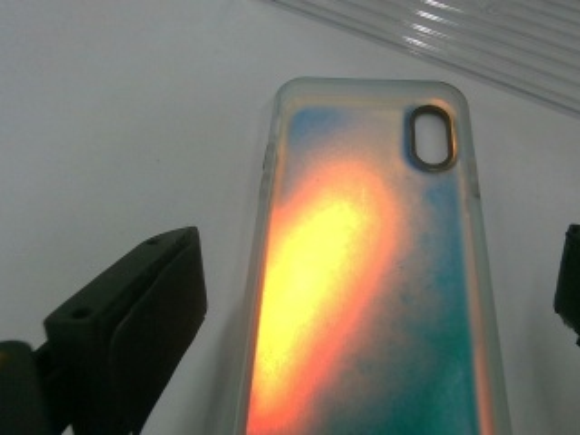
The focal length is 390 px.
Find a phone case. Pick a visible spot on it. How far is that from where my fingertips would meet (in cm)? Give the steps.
Where the fingertips would meet: at (374, 243), depth ~ 11.4 cm
Phone case: at (374, 359), depth ~ 11.7 cm
Ahead = object depth - fingertip depth = 11.7 - 11.4 = 0.3 cm
Right of the fingertips ~ 0.0 cm
Down from the fingertips ~ 3.5 cm
Straight-line distance = sqrt(ahead**2 + right**2 + down**2) = sqrt(0.3**2 + 0.0**2 + 3.5**2) = 3.5 cm
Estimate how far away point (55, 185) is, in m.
0.139
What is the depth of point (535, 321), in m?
0.124
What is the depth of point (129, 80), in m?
0.163
